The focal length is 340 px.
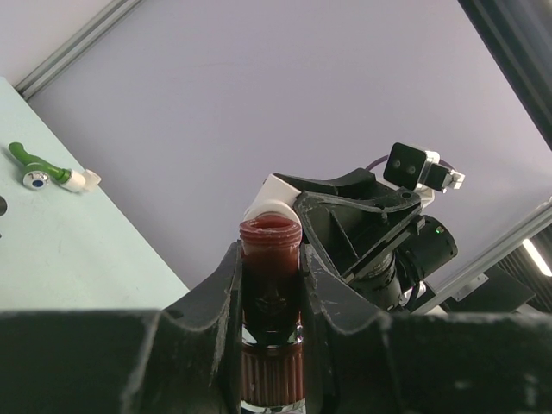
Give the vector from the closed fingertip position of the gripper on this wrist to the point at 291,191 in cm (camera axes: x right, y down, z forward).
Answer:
(1.0, -3.0, 8.8)

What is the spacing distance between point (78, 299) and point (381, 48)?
79.8 cm

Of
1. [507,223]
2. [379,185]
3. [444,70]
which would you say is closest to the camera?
[379,185]

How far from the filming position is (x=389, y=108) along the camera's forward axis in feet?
2.661

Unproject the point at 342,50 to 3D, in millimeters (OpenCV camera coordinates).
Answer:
(150, -375, 790)

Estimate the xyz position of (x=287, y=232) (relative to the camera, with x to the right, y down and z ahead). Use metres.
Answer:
(0.003, 0.008, 0.111)

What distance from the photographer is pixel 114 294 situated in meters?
0.554

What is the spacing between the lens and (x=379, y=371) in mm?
41

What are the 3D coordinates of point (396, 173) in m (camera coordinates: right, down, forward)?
(0.117, -0.036, 0.335)

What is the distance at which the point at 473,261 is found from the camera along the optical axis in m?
0.874

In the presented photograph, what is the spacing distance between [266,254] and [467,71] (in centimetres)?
89.6

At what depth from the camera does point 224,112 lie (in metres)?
0.809

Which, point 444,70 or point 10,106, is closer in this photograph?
point 10,106

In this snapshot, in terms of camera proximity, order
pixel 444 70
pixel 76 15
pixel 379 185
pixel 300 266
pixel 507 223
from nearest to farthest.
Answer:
1. pixel 300 266
2. pixel 379 185
3. pixel 76 15
4. pixel 444 70
5. pixel 507 223

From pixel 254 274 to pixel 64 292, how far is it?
47.0cm

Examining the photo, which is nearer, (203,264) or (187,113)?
(187,113)

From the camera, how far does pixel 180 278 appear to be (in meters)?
0.865

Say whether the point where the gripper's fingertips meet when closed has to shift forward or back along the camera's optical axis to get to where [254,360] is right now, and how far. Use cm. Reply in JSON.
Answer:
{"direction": "back", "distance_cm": 3.6}

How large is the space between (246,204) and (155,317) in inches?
31.74

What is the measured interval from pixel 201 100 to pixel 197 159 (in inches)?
5.50

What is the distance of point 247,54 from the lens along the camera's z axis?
31.10 inches

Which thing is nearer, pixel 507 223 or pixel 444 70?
pixel 444 70

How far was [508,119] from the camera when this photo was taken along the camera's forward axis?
821 mm

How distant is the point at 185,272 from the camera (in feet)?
2.833

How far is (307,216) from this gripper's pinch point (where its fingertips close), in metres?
0.091

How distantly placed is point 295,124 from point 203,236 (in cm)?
36.1

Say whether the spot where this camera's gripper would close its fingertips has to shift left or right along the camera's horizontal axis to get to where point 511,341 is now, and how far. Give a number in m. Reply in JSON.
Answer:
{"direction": "right", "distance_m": 0.024}
